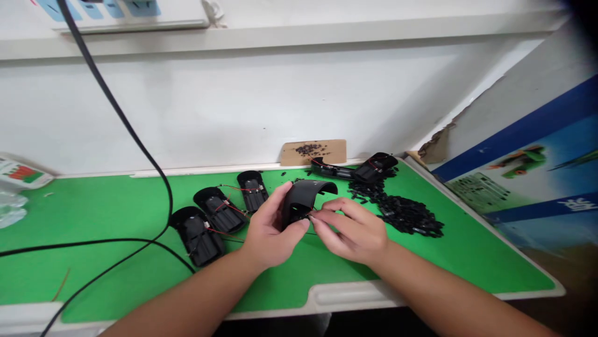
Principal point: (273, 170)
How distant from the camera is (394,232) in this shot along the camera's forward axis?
0.288 meters

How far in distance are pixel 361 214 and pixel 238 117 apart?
32.5 cm

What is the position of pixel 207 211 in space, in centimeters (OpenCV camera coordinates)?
(-13.6, 11.3, 31.2)

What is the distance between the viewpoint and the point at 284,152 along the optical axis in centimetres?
41.1

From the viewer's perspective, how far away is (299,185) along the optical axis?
0.185m

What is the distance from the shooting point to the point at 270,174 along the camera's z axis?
42.2 cm

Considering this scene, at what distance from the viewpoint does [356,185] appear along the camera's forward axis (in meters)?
0.379

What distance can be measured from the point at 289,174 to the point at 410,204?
0.912ft

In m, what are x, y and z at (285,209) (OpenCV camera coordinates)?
(0.016, 0.065, 0.192)

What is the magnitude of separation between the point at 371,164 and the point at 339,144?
109 mm

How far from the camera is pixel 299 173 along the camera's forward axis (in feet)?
1.370

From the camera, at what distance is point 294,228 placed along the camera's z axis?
0.609 feet

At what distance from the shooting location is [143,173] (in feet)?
1.449

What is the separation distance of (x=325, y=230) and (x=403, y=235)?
0.676 ft

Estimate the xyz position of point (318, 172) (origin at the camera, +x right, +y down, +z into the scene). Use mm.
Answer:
(120, 6, 394)

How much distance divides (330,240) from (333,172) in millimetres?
265

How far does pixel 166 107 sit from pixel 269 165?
0.953 feet

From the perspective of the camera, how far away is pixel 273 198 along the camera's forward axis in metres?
0.190
